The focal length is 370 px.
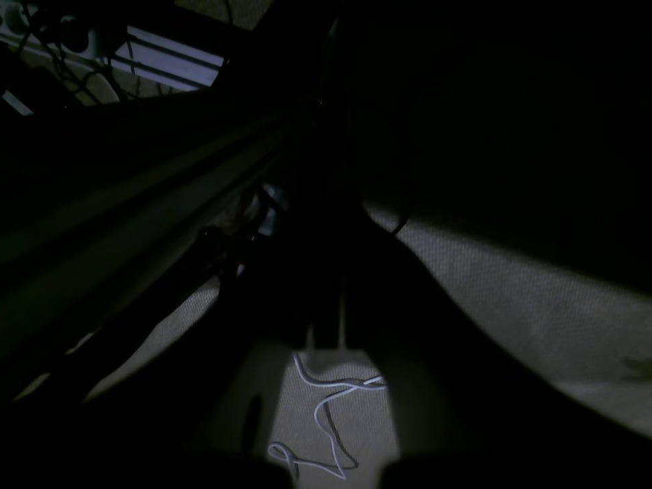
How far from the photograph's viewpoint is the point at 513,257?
0.630 m

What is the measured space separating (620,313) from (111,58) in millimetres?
900

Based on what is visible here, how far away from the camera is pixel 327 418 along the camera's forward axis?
88.4 cm

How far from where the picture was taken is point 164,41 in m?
0.480

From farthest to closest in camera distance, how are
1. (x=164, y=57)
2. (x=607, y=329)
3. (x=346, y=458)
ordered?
(x=346, y=458), (x=607, y=329), (x=164, y=57)

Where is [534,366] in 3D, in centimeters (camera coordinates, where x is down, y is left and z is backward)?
(24.5, -41.8, -73.5)

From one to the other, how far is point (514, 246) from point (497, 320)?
0.528 feet

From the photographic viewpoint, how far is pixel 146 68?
501mm

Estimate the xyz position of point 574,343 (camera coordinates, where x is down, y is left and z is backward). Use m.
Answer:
(0.190, -0.474, -0.697)

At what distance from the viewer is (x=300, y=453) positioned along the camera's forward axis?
0.956m

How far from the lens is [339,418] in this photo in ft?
2.881

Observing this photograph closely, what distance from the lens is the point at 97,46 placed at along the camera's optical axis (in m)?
0.445

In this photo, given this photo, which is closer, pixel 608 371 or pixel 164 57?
pixel 164 57

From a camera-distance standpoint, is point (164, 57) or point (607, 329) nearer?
point (164, 57)

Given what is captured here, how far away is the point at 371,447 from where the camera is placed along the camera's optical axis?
2.991 ft

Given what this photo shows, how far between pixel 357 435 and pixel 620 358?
58.3 cm

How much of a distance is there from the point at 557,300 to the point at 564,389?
0.760 ft

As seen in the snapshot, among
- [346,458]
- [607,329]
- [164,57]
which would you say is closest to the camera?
[164,57]

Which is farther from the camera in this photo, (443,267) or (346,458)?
(346,458)

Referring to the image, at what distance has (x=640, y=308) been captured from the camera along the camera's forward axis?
64.4 centimetres

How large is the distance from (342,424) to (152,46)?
32.96 inches

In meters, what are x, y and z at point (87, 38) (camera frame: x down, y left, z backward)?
(-0.241, 0.279, -0.439)

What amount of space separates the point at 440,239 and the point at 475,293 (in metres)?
0.132
